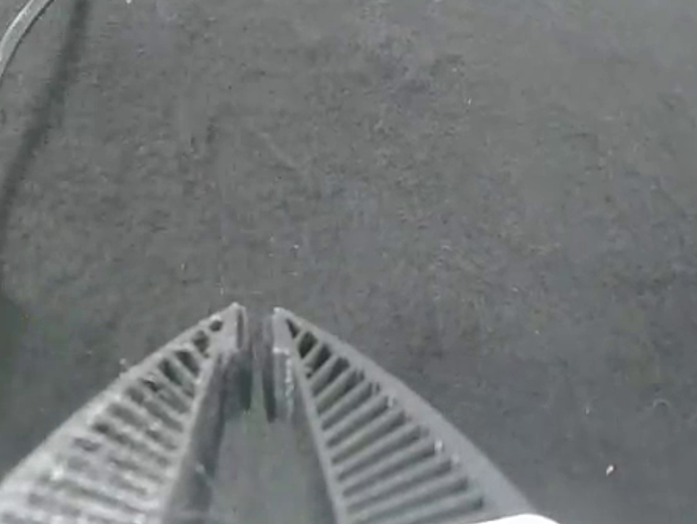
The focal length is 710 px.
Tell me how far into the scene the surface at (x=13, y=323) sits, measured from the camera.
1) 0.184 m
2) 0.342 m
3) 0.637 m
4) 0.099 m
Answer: 1
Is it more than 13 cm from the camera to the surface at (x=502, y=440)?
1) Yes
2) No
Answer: 1
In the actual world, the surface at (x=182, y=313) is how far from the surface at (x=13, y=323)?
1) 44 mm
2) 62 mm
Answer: 1
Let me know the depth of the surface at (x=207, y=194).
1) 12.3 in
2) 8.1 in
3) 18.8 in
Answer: 2
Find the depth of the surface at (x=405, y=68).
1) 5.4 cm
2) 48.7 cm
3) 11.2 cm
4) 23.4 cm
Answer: 4
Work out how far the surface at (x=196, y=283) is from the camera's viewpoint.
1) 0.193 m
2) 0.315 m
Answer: 1
